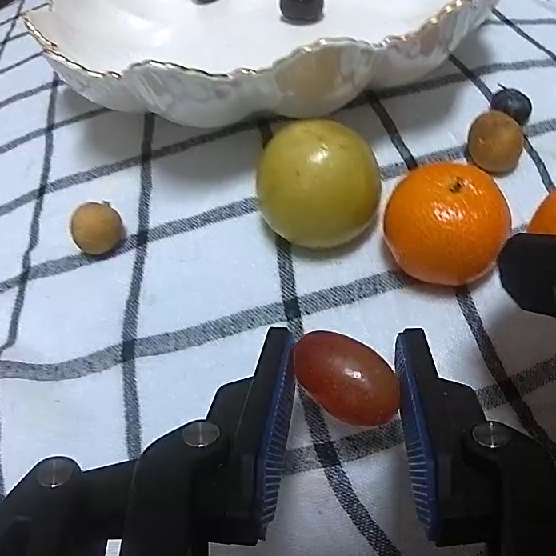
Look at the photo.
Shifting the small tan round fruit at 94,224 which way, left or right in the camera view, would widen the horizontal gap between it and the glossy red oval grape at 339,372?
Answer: left
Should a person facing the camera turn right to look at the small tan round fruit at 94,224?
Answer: yes
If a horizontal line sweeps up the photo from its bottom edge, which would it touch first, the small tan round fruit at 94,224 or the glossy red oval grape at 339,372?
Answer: the glossy red oval grape
